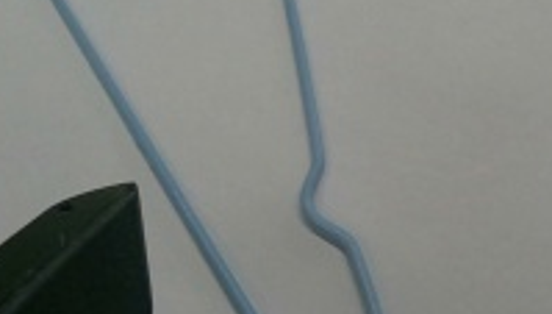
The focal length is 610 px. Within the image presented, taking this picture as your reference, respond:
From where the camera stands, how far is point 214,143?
0.241 metres

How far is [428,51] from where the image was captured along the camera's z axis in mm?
243

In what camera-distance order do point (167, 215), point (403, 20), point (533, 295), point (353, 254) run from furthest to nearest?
1. point (403, 20)
2. point (167, 215)
3. point (353, 254)
4. point (533, 295)

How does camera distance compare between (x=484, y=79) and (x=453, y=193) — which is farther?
(x=484, y=79)

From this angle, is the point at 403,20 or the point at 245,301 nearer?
the point at 245,301

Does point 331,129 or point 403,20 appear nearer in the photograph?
point 331,129

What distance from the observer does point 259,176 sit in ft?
0.745

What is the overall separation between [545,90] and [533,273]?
76 mm

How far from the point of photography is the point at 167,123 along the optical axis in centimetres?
25.1

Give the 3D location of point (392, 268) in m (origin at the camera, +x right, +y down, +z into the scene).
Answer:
(0.039, 0.037, 0.195)

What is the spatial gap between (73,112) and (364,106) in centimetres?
12.1

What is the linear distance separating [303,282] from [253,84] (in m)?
0.091

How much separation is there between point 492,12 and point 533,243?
4.26 inches

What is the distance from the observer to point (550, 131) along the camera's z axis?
209 mm

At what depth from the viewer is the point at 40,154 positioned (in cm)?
25.7

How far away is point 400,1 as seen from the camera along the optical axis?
10.33 inches

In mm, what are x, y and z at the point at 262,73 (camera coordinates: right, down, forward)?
(-5, -34, 256)

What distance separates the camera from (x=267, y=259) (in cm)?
20.7

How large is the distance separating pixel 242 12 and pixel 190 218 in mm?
105

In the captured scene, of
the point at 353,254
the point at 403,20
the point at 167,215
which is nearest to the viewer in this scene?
the point at 353,254

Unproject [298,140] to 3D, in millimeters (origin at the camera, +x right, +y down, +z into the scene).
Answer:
(9, -6, 232)

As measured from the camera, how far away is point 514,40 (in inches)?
9.31

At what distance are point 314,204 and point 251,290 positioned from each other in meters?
0.037
